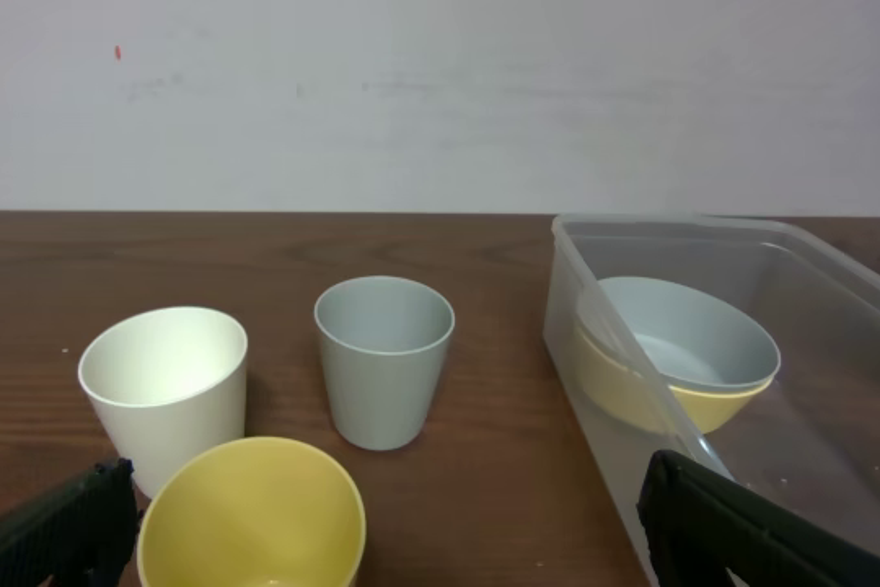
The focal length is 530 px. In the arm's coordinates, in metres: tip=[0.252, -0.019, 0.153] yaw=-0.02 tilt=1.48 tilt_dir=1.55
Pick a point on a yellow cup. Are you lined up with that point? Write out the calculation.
Yellow cup: at (253, 520)
Where the gripper would land if it went straight down: below the picture
Offset right in the picture ~ -0.046 m
Offset up in the picture ~ 0.079 m
Picture right, in the arm's axes = (cos(yaw), sin(yaw)) = (cos(-0.02), sin(-0.02)) = (1.000, -0.020)
Picture up, in the arm's axes = (-sin(yaw), cos(yaw)) = (0.020, 1.000)
Move = offset right * picture right + offset up * picture up = -0.046 * (1.000, -0.020) + 0.079 * (0.020, 1.000) = (-0.044, 0.080) m
Goal = tip + move = (0.252, -0.019) + (-0.044, 0.080) = (0.208, 0.061) m
Length of the move = sqrt((-0.044)**2 + 0.080**2) = 0.091 m
Lined up (within 0.02 m)? 0.091 >= 0.02, so no
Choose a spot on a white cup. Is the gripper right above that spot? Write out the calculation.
White cup: at (383, 317)
Where the gripper would land if it went straight down: below the picture
Offset right in the picture ~ 0.010 m
Offset up in the picture ~ 0.209 m
Picture right, in the arm's axes = (cos(yaw), sin(yaw)) = (cos(-0.02), sin(-0.02)) = (1.000, -0.020)
Picture up, in the arm's axes = (-sin(yaw), cos(yaw)) = (0.020, 1.000)
Move = offset right * picture right + offset up * picture up = 0.010 * (1.000, -0.020) + 0.209 * (0.020, 1.000) = (0.014, 0.209) m
Goal = tip + move = (0.252, -0.019) + (0.014, 0.209) = (0.266, 0.190) m
Length of the move = sqrt(0.014**2 + 0.209**2) = 0.209 m
Lined up (within 0.02 m)? 0.209 >= 0.02, so no
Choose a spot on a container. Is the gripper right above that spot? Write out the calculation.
Container: at (804, 447)
Where the gripper would land if it went straight down: below the picture
Offset right in the picture ~ 0.278 m
Offset up in the picture ~ 0.168 m
Picture right, in the arm's axes = (cos(yaw), sin(yaw)) = (cos(-0.02), sin(-0.02)) = (1.000, -0.020)
Picture up, in the arm's axes = (-sin(yaw), cos(yaw)) = (0.020, 1.000)
Move = offset right * picture right + offset up * picture up = 0.278 * (1.000, -0.020) + 0.168 * (0.020, 1.000) = (0.281, 0.162) m
Goal = tip + move = (0.252, -0.019) + (0.281, 0.162) = (0.533, 0.143) m
Length of the move = sqrt(0.281**2 + 0.162**2) = 0.324 m
Lined up (within 0.02 m)? 0.324 >= 0.02, so no
